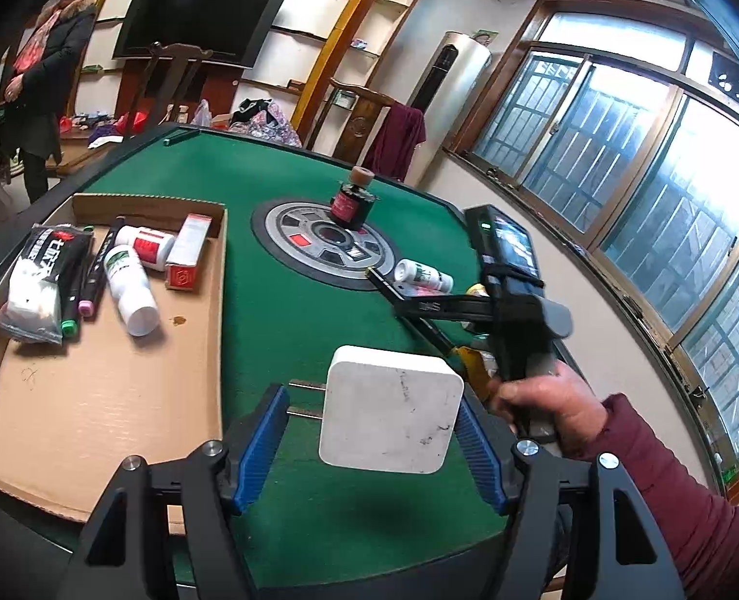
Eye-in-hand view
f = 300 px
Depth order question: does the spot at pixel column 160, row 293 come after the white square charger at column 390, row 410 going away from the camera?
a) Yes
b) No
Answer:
a)
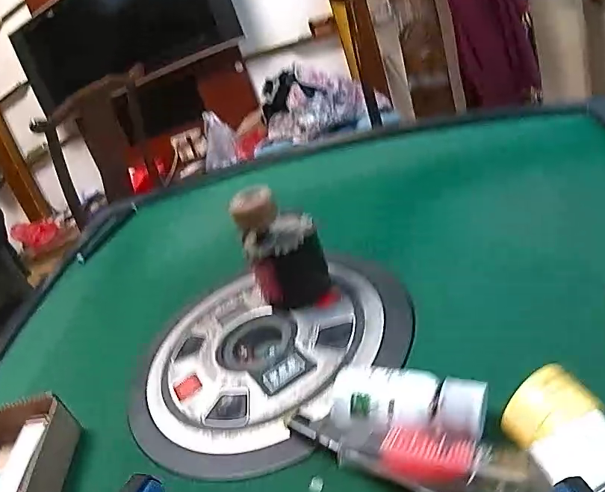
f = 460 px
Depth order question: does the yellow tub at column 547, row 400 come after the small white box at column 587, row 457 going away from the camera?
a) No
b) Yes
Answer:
b)
